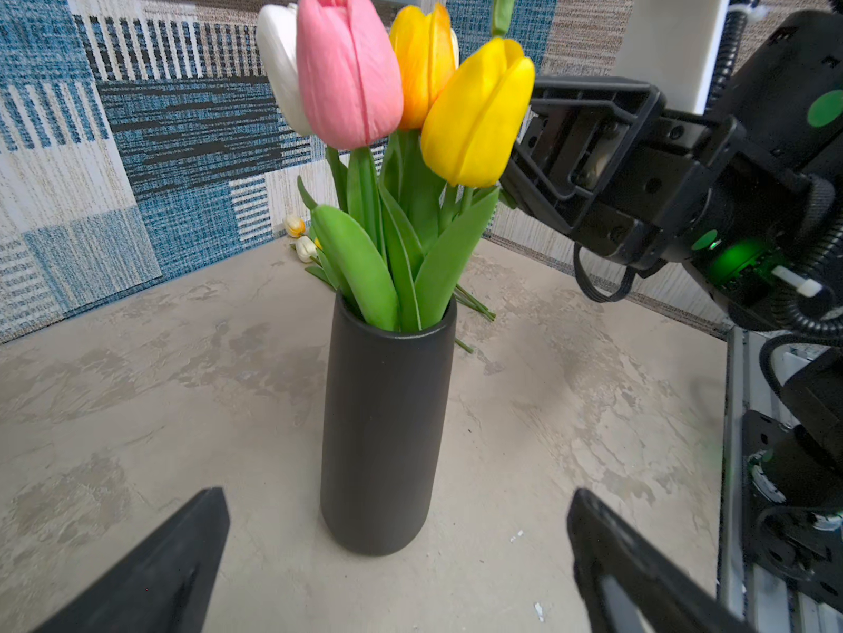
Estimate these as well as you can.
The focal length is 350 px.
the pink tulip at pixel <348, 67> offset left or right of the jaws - left by 1.2 centimetres
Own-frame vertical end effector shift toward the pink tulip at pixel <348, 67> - up
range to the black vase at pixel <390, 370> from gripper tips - 9.2 centimetres
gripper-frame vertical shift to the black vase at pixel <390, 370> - down by 2.3 centimetres
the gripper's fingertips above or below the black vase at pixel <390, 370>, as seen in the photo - below
